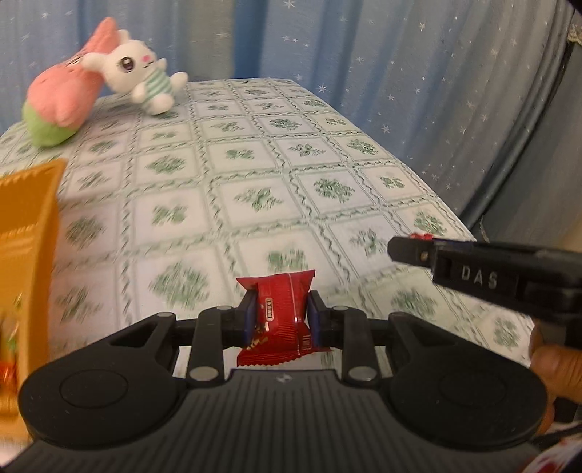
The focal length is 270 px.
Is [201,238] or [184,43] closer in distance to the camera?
[201,238]

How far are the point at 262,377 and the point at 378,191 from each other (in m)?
0.333

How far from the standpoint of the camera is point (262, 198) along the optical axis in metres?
0.304

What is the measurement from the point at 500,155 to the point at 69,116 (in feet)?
4.453

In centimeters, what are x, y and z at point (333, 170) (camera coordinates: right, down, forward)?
(6.9, -8.3, 36.5)

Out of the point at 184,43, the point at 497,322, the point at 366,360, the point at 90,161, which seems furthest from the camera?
the point at 184,43

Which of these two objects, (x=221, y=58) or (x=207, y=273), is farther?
(x=221, y=58)

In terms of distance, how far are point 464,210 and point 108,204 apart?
1.345 metres

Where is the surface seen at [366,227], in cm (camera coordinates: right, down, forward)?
(9.3, -0.3, 29.9)

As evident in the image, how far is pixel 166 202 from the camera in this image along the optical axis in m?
0.278

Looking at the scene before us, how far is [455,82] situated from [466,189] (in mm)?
485

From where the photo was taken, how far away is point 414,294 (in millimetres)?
245

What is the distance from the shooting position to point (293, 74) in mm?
683

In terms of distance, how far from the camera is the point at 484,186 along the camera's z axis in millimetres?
960

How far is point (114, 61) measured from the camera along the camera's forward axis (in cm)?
31.0

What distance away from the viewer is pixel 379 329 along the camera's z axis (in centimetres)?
9.1

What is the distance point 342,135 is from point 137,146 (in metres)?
0.330

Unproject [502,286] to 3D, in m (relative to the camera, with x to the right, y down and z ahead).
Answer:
(0.088, 0.022, 0.081)

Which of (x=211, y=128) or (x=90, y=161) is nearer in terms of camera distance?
(x=90, y=161)

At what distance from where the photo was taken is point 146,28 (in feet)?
1.635

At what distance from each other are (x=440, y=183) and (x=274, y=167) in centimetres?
103.7

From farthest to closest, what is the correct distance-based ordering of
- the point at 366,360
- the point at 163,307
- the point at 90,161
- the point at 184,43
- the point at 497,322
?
1. the point at 184,43
2. the point at 90,161
3. the point at 497,322
4. the point at 163,307
5. the point at 366,360

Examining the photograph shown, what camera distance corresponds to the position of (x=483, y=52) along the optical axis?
62.9cm
